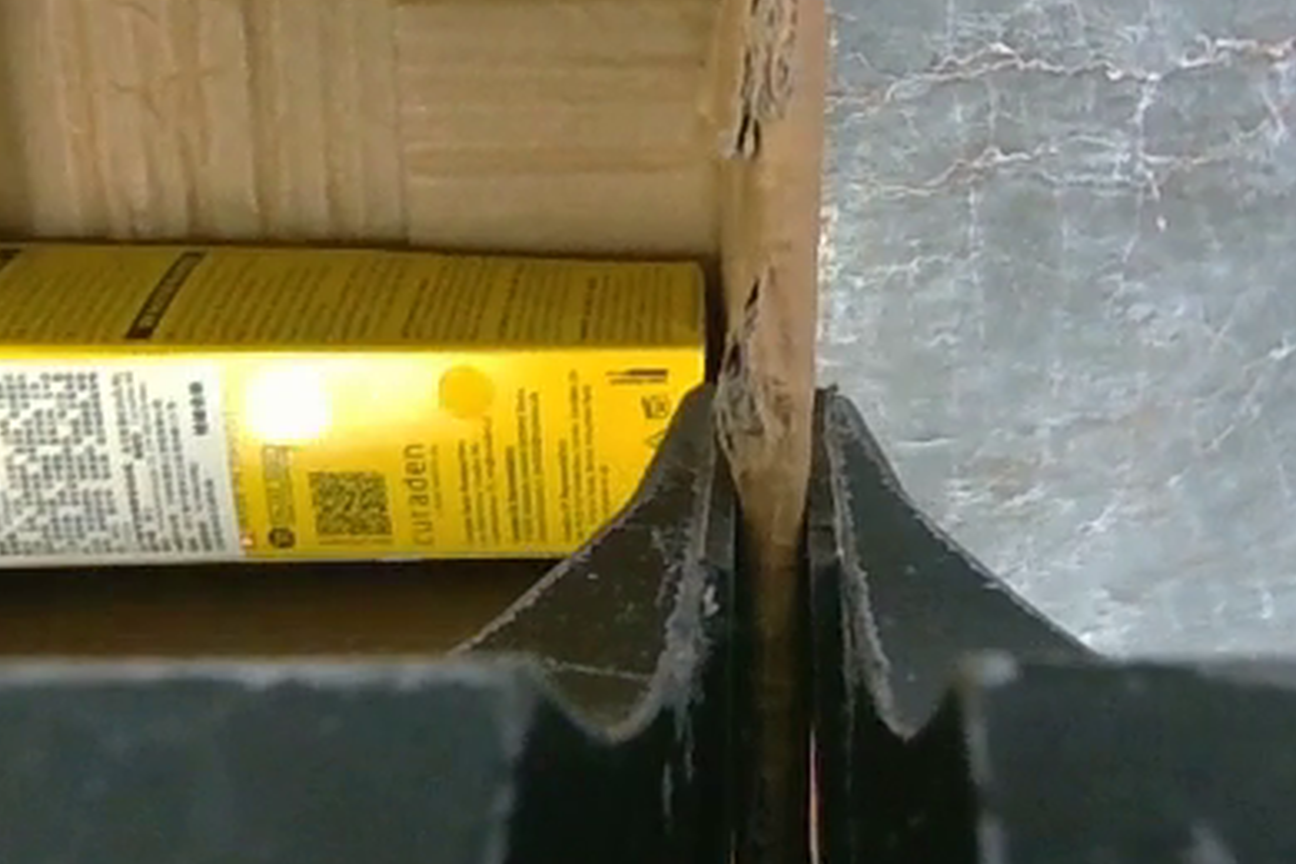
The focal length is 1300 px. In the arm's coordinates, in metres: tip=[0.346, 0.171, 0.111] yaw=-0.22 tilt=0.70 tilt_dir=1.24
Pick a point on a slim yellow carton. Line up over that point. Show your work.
Slim yellow carton: pixel (230, 413)
Going straight down, the gripper lands at: (772, 426)
Gap right in the picture ~ -0.076 m
Gap up in the picture ~ -0.012 m
Picture right, in the arm's axes = (cos(yaw), sin(yaw)) = (cos(-0.22), sin(-0.22)) = (0.976, -0.218)
Picture up, in the arm's axes = (-sin(yaw), cos(yaw)) = (0.218, 0.976)
Move = gap right * picture right + gap up * picture up = -0.076 * (0.976, -0.218) + (-0.012) * (0.218, 0.976) = (-0.077, 0.005) m
Target = tip + move = (0.346, 0.171) + (-0.077, 0.005) = (0.269, 0.176) m
Length of the move = sqrt((-0.077)**2 + 0.005**2) = 0.077 m
Already lined up (within 0.02 m)? 0.077 >= 0.02, so no
